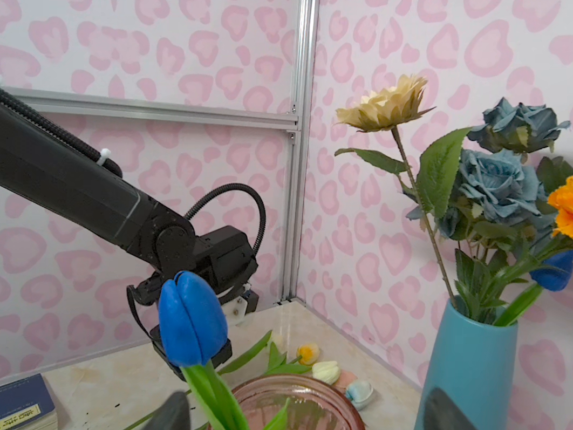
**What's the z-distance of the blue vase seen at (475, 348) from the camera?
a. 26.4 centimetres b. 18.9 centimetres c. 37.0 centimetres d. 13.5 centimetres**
c

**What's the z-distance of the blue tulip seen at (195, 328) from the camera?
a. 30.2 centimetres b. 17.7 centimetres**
b

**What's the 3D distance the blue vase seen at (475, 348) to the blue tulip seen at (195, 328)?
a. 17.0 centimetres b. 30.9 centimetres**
b

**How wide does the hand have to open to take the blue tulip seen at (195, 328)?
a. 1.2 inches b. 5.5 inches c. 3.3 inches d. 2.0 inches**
a

